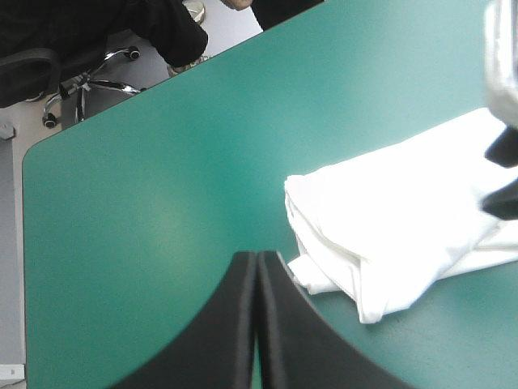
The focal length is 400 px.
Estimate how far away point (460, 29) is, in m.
0.534
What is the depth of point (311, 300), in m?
0.442
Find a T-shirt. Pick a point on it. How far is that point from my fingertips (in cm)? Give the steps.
Where the fingertips would meet: pixel (260, 279), depth ≈ 12.0 cm
T-shirt: pixel (396, 228), depth ≈ 44.4 cm
Forward = object depth - fingertip depth = 44.4 - 12.0 = 32.4 cm
Right of the fingertips ≈ 15.4 cm
Down from the fingertips ≈ 2.8 cm
Distance = √(forward² + right² + down²) = √(32.4² + 15.4² + 2.8²) = 36.0 cm
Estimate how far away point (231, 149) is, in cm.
56.2
